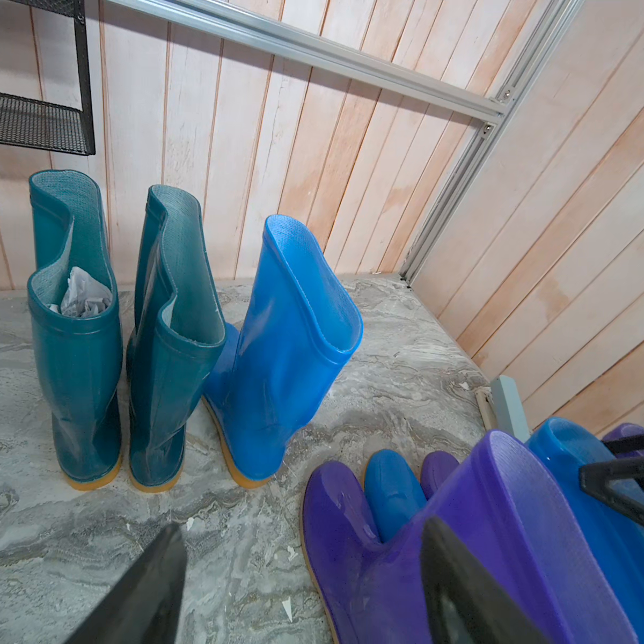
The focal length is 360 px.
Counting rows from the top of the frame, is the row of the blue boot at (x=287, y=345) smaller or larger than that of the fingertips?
smaller

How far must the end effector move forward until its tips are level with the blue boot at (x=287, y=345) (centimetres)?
20.2 cm

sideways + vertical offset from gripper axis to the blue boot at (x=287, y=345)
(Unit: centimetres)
left 1.3 cm and down 6.1 cm

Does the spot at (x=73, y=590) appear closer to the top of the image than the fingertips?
no

